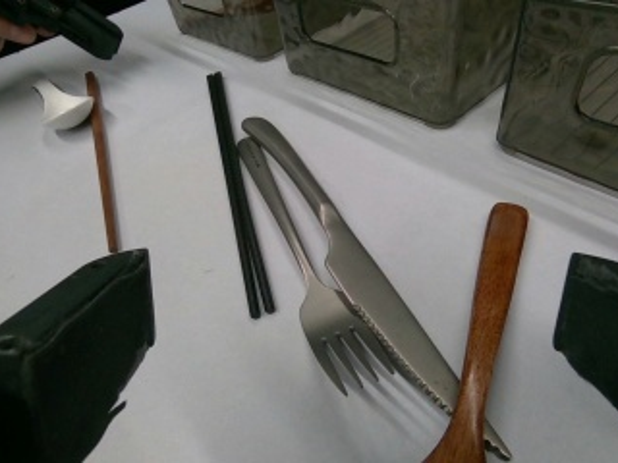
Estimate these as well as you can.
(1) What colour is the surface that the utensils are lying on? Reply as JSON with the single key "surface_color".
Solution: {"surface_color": "white"}
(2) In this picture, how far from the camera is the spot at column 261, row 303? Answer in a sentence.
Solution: The depth is 186 millimetres.
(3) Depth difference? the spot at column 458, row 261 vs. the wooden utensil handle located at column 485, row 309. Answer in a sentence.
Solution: That's about 24 millimetres.
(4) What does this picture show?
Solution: Metal, wooden and black utensils, along with a white spoon, lie on a white surface in front of smoky see-through bins, with dark gripper jaws at the edges.
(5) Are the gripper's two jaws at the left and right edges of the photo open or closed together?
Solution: The jaws are open.
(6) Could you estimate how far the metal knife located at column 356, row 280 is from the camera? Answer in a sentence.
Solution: It's about 180 millimetres away.
